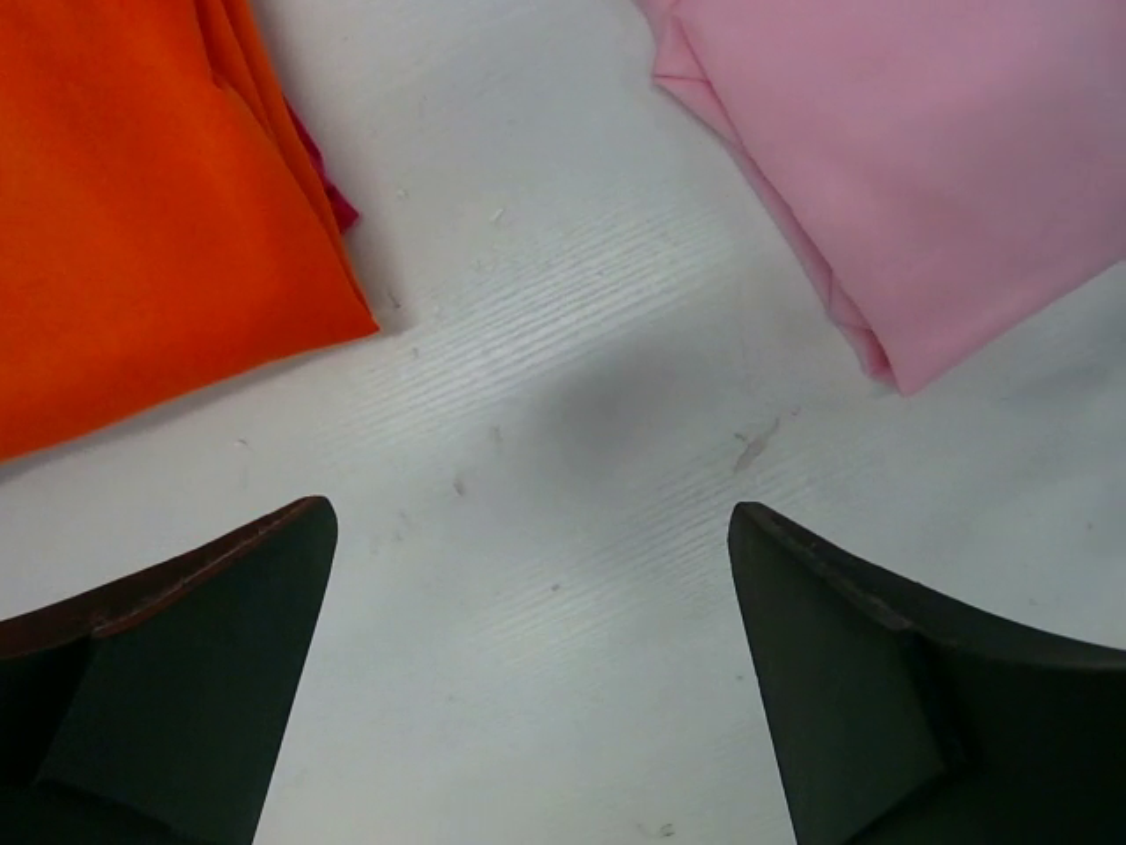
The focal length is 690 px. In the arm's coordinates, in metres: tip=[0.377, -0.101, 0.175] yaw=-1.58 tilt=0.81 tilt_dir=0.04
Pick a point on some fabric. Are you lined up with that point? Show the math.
Fabric: at (173, 259)
Where the gripper would land if it went straight down: (560, 446)
Gap right in the picture: about -0.133 m
Gap up in the picture: about 0.071 m
Picture right, in the arm's axes = (cos(yaw), sin(yaw)) = (cos(-1.58), sin(-1.58)) = (-0.009, -1.000)
Picture up, in the arm's axes = (-sin(yaw), cos(yaw)) = (1.000, -0.009)
Move = gap right * picture right + gap up * picture up = -0.133 * (-0.009, -1.000) + 0.071 * (1.000, -0.009) = (0.072, 0.132) m
Target = tip + move = (0.377, -0.101) + (0.072, 0.132) = (0.449, 0.031) m
Length of the move = sqrt(0.072^2 + 0.132^2) = 0.150 m
Lined up (within 0.02 m)? 0.150 >= 0.02, so no
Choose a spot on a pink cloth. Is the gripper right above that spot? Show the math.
Pink cloth: at (933, 145)
Where the gripper would land if it went straight down: (560, 446)
Gap right in the picture: about 0.144 m
Gap up in the picture: about 0.121 m
Picture right, in the arm's axes = (cos(yaw), sin(yaw)) = (cos(-1.58), sin(-1.58)) = (-0.009, -1.000)
Picture up, in the arm's axes = (-sin(yaw), cos(yaw)) = (1.000, -0.009)
Move = gap right * picture right + gap up * picture up = 0.144 * (-0.009, -1.000) + 0.121 * (1.000, -0.009) = (0.120, -0.145) m
Target = tip + move = (0.377, -0.101) + (0.120, -0.145) = (0.497, -0.246) m
Length of the move = sqrt(0.120^2 + (-0.145)^2) = 0.188 m
Lined up (within 0.02 m)? 0.188 >= 0.02, so no
